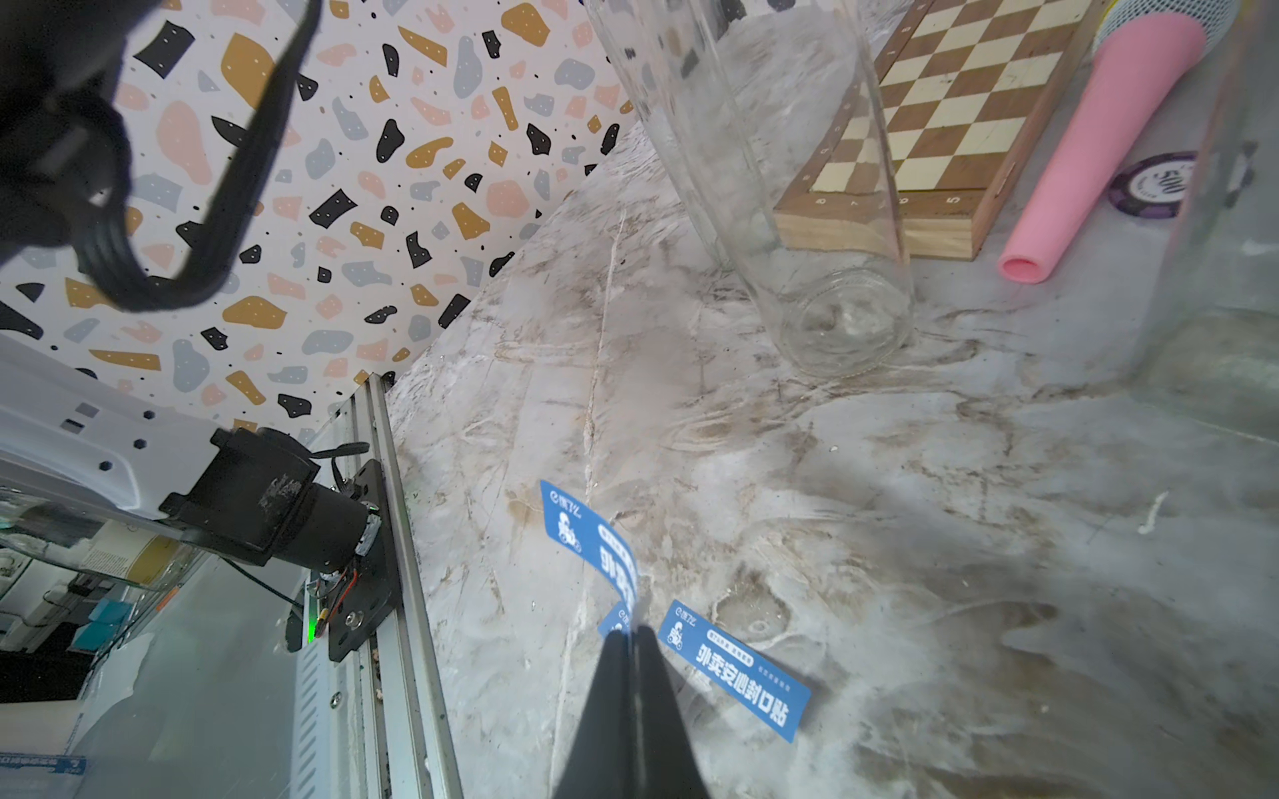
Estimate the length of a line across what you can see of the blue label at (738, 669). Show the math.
Actual span ~ 7.5 cm
Edges: (666, 615), (802, 717)
Span in the image = sqrt((802 - 666)**2 + (717 - 615)**2) = 170 px
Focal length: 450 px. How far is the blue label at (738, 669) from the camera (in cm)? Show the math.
Distance = focal length * actual span / span in the image = 450 * 7.5 / 170 = 19.9 cm
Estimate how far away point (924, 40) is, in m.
0.322
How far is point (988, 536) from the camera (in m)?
0.181
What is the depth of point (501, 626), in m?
0.291
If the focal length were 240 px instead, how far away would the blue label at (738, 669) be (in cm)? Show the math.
Distance = focal length * actual span / span in the image = 240 * 7.5 / 170 = 10.6 cm
